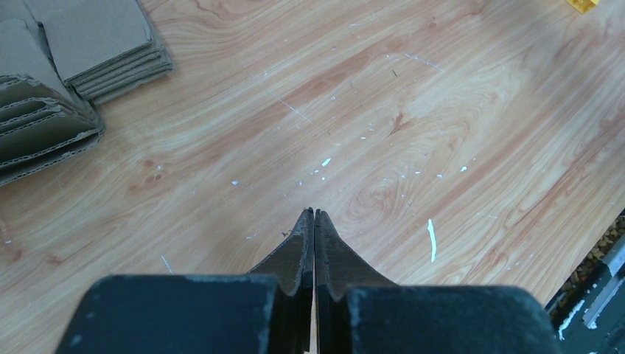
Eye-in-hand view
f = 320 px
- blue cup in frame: 0
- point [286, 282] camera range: 0.072 m
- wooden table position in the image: [413, 110]
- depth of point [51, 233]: 0.192 m
